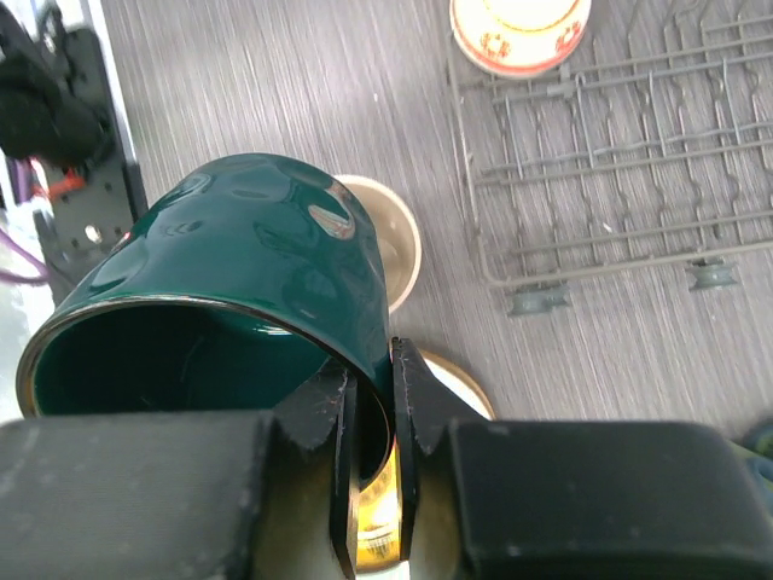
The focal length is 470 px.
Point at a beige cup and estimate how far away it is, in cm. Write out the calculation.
Location: (388, 210)
Endpoints: (367, 178), (411, 289)
Size in the image = √((411 - 367)² + (289 - 178)²) = 119 px
Real size ≈ 6.9 cm
Depth = focal length × real size / size in the image = 470 × 6.9 / 119 = 27.3 cm
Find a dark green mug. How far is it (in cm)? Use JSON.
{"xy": [245, 280], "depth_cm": 9.9}
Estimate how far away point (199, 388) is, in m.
0.161
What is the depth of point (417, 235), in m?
0.267
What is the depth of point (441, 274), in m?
0.393
